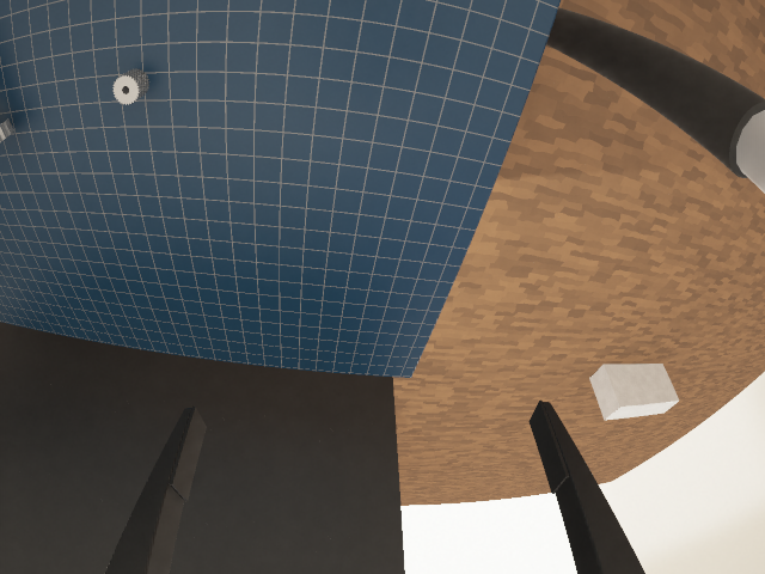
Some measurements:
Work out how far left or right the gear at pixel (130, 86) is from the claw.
left by 16.7 cm
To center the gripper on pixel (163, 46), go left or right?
left
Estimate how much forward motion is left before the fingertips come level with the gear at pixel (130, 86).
19.7 cm
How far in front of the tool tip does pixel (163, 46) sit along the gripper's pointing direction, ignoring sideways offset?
21.1 cm
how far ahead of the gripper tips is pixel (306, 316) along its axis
25.8 cm
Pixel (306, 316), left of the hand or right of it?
left
